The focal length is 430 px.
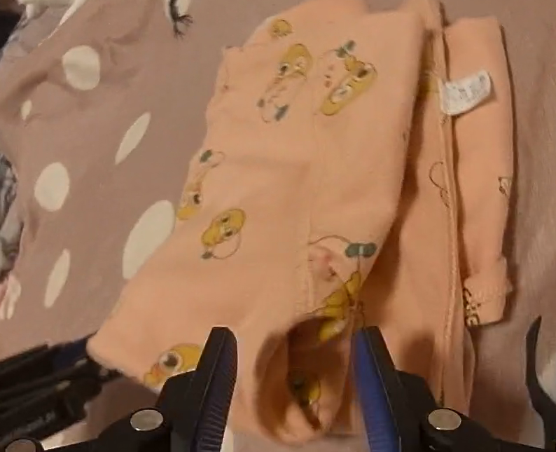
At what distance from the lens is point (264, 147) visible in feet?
0.686

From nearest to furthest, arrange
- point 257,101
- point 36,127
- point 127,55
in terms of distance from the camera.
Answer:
point 257,101 < point 127,55 < point 36,127

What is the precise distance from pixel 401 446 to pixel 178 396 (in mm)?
48

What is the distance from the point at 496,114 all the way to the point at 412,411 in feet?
0.418

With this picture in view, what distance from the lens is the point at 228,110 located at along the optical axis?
0.254 meters

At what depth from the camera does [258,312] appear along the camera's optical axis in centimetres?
14.9

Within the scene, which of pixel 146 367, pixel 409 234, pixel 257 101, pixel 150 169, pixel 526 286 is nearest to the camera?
pixel 526 286

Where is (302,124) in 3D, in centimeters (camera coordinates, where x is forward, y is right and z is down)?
(19.5, 1.1, -4.7)

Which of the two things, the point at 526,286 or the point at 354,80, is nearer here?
the point at 526,286

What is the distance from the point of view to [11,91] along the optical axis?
0.605 meters

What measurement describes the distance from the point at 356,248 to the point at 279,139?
3.27 inches

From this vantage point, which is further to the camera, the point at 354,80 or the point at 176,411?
the point at 354,80

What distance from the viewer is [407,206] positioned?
153 millimetres

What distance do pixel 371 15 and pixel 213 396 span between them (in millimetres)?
191

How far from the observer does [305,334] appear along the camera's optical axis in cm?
14.2

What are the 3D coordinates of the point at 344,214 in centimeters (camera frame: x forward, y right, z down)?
(14.9, 2.3, -0.4)

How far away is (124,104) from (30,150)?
8.28 inches

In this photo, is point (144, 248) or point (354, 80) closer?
point (354, 80)

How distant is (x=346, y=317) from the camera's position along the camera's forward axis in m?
0.137

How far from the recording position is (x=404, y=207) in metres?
0.153

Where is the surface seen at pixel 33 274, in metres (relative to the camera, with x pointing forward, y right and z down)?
(0.516, -0.333, 0.065)

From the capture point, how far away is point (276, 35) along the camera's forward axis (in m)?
0.251

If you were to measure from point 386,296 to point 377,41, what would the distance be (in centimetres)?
11.8
